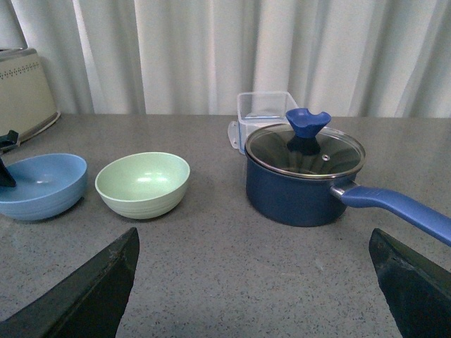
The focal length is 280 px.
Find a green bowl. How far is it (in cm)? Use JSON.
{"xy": [142, 184], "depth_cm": 46.1}
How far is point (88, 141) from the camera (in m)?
0.638
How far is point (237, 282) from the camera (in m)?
0.314
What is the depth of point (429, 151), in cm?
59.3
